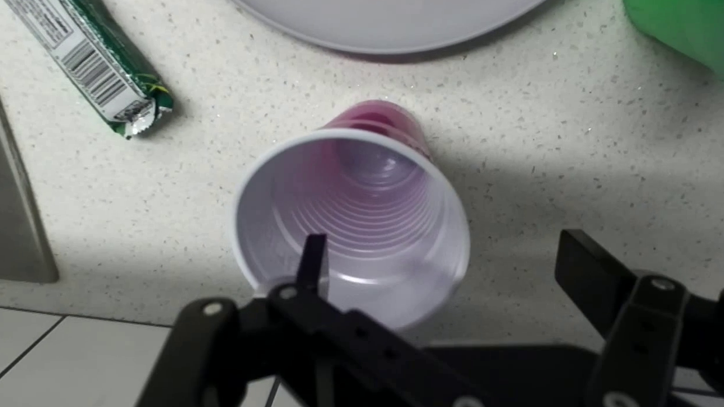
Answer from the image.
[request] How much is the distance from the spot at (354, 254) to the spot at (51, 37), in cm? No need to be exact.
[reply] 21 centimetres
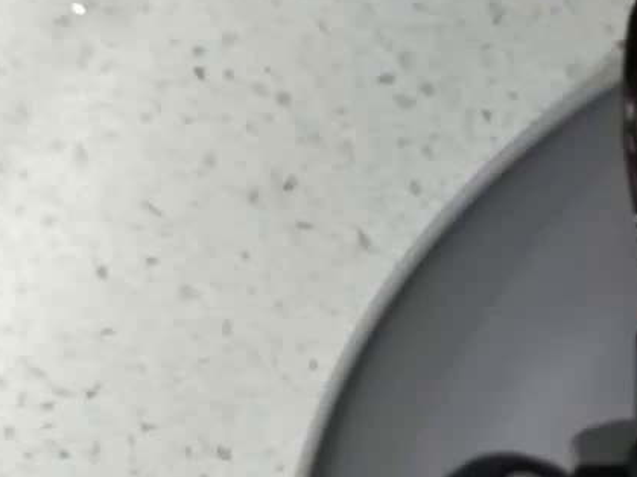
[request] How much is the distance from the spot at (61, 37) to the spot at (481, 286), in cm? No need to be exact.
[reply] 8 centimetres
